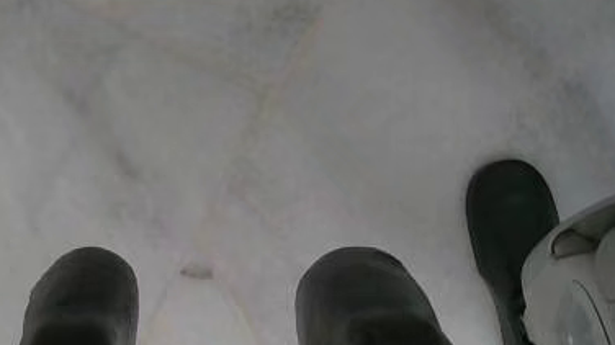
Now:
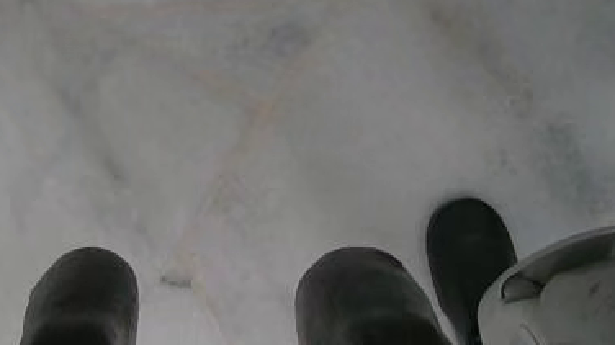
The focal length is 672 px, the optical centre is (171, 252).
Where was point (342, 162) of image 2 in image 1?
[356, 138]
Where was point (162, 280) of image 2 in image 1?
[182, 273]
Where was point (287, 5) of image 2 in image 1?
out of view
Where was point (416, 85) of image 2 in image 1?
[425, 55]
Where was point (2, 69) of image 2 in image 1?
[5, 73]
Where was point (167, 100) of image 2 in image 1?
[174, 90]
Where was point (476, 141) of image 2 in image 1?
[491, 106]
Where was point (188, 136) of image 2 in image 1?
[198, 125]
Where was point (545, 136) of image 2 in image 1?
[561, 95]
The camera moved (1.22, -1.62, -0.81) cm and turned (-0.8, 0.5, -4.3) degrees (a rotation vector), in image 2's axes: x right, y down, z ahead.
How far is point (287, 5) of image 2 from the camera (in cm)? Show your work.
Same point in image 1: out of view, so can't triangulate
Depth by eye ≈ 59.7 cm
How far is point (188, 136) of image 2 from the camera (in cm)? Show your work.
Same point in image 1: (198, 125)
Lens distortion: small
Corrected for the turn = (198, 125) rotated by (0.8, -0.5, 4.3) degrees = (202, 117)
Disparity in y = 117 - 136 = -19 px
Pixels from centre = 117 - 252 = -135 px
Depth = (focal length · move down - pixels from centre · move ahead) / disparity = (672 · (-1.62) - (-135) · (-0.81)) / (-19) = (-1088.64 - 109.35) / (-19) = -1197.99 / (-19) = 63.1 cm
